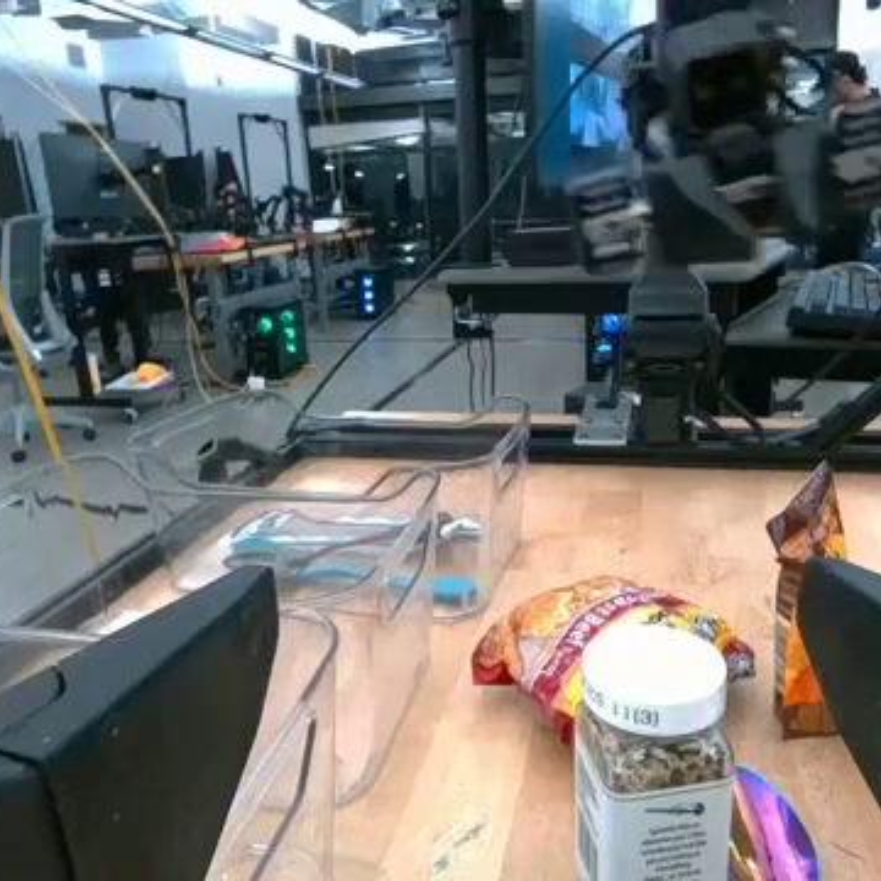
Query: If the camera fired its flash, would the white-lidded jar catch less of that light than the packet seen at <532, 644>?
[A] yes
[B] no
Result: [B] no
Query: Taking the white-lidded jar as zero, is the gripper's sideways error toward the camera's left or right?
[A] left
[B] right
Result: [A] left
Query: If someone said the white-lidded jar is nearer the camera than the packet seen at <532, 644>, would they be wrong or right?
[A] right
[B] wrong
Result: [A] right
